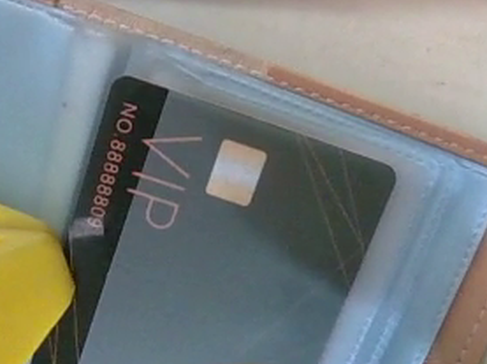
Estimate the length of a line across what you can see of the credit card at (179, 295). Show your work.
Physical size ≈ 5.1 cm
Edge pixels: (71, 259), (325, 344)
Size in the image = √((325 − 71)² + (344 − 259)²) = 268 px
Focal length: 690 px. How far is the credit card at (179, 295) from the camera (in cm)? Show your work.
Depth = focal length × physical size / size in the image = 690 × 5.1 / 268 = 13.1 cm
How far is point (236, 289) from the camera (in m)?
0.131
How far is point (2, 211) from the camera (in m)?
0.133
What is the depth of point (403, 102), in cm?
14.3
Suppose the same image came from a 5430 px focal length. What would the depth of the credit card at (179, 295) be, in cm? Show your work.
Depth = focal length × physical size / size in the image = 5430 × 5.1 / 268 = 103.3 cm
